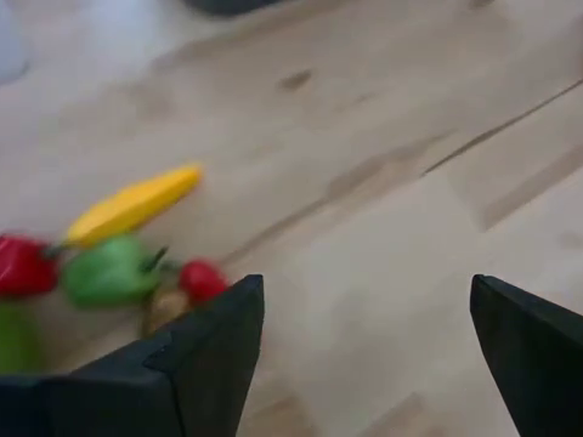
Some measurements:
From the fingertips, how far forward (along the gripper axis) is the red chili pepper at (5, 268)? 0.04 m
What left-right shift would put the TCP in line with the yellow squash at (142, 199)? left by 0.10 m
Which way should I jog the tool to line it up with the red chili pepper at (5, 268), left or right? left
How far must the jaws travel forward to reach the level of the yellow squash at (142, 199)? 0.07 m
